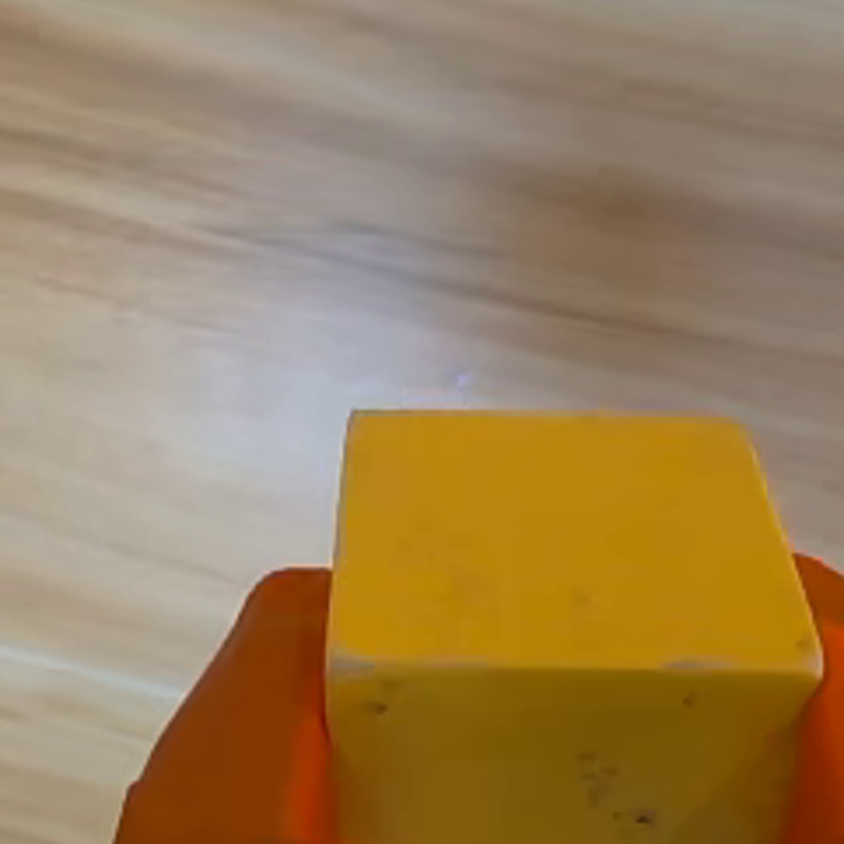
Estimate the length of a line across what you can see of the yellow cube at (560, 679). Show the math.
Real span ~ 4.0 cm
Endpoints: (327, 679), (821, 679)
Span in pixels = 821 - 327 = 494 px
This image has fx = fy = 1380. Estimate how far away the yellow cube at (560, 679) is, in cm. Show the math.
Distance = focal length * real span / span in pixels = 1380 * 4.0 / 494 = 11.2 cm
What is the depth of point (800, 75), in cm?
24.4
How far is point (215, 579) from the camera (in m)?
0.281
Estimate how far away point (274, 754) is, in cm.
11.0
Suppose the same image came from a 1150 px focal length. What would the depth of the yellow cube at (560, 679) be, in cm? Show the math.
Distance = focal length * real span / span in pixels = 1150 * 4.0 / 494 = 9.3 cm
